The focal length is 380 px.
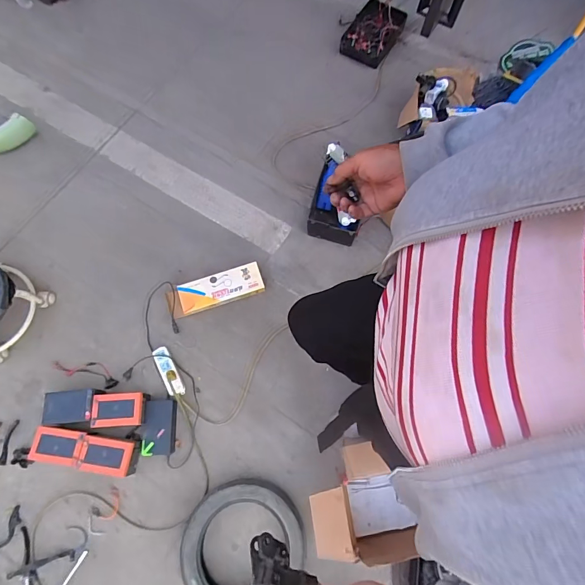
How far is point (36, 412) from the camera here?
126.2 cm

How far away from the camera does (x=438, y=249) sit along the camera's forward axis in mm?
248

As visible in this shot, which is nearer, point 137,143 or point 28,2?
point 137,143

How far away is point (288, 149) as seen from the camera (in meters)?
1.753

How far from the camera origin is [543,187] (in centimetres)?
19.5

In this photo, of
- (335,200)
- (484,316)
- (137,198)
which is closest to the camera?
(484,316)

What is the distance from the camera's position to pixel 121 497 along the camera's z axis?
3.883 ft

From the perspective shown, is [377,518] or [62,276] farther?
[62,276]

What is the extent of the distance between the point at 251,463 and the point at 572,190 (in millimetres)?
1234

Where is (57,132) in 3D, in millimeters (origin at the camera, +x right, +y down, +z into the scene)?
(-1056, -717, 1690)

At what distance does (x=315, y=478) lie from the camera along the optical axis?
121.3 centimetres

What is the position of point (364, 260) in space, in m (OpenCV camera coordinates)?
(0.294, -0.131, 1.533)

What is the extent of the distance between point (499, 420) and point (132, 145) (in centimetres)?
184.7

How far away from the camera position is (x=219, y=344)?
137.7 cm

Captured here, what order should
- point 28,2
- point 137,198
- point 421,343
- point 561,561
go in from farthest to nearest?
point 28,2, point 137,198, point 421,343, point 561,561

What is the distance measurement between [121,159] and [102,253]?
0.478m

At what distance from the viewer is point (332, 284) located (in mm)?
1504

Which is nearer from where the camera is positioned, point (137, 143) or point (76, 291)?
point (76, 291)

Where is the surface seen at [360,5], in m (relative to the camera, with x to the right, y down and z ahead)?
(0.406, -1.714, 2.253)

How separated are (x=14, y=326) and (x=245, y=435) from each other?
35.64 inches

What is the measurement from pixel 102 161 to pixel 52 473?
124.8 cm

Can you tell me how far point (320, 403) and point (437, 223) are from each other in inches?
44.44

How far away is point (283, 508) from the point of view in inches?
44.35
